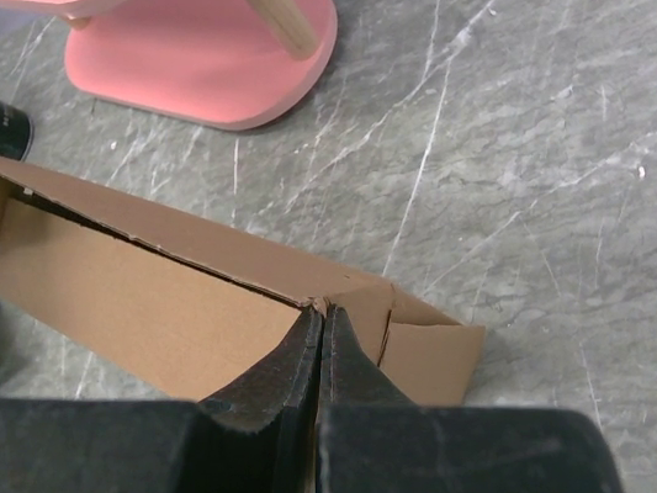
Question: Measure the straight-line distance from the point at [579, 186] to the point at [10, 42]. (in m)
Answer: 0.840 metres

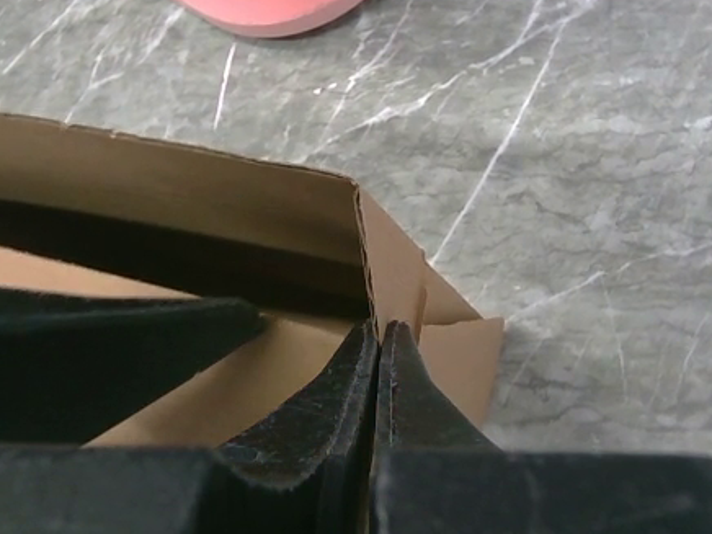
Question: Measure the straight-line distance from the point at [495, 276] to the point at [82, 319]. (in m)
Answer: 0.253 metres

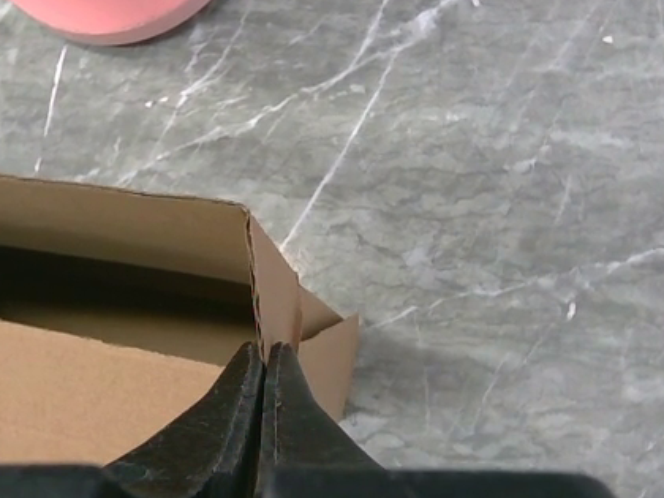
Question: Measure the straight-line distance from the point at [595, 377] to the point at [73, 373]. (in m)
Answer: 0.273 metres

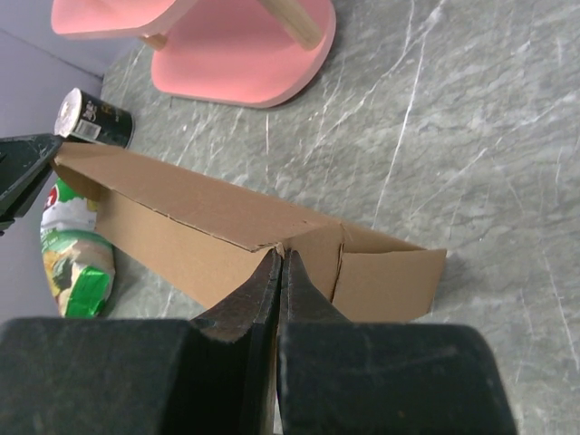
Question: Measure the straight-line distance from the point at [43, 155] to the point at [77, 378]. (in m)
Answer: 0.307 metres

